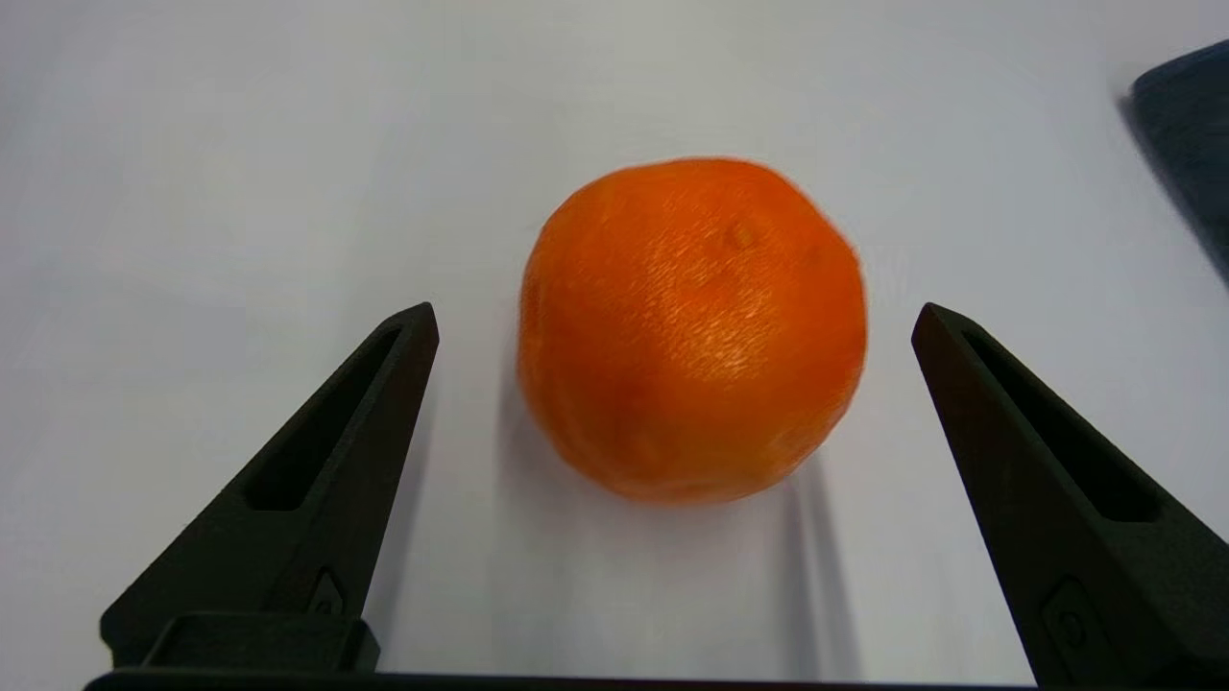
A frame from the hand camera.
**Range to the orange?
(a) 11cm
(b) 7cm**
a

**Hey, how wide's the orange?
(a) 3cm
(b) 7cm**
b

